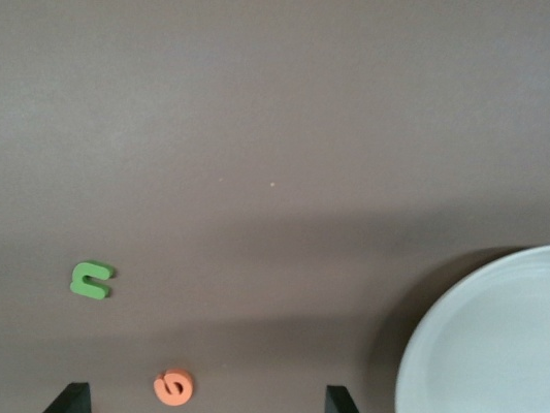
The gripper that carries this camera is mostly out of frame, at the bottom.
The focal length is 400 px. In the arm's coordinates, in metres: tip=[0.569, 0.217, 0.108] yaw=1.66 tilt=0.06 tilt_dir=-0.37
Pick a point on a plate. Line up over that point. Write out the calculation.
Plate: at (481, 382)
Spot straight below the gripper: (225, 307)
Gap right in the image: about 0.180 m
Gap up in the image: about -0.055 m
Image right, in the arm's axes = (cos(yaw), sin(yaw)) = (cos(1.66), sin(1.66)) = (-0.089, 0.996)
Image up, in the arm's axes = (-sin(yaw), cos(yaw)) = (-0.996, -0.089)
Move = gap right * image right + gap up * image up = 0.180 * (-0.089, 0.996) + (-0.055) * (-0.996, -0.089) = (0.039, 0.184) m
New position = tip + move = (0.569, 0.217) + (0.039, 0.184) = (0.608, 0.401) m
Distance to move = sqrt(0.039^2 + 0.184^2) = 0.188 m
Already lined up (within 0.02 m)? 0.188 >= 0.02, so no
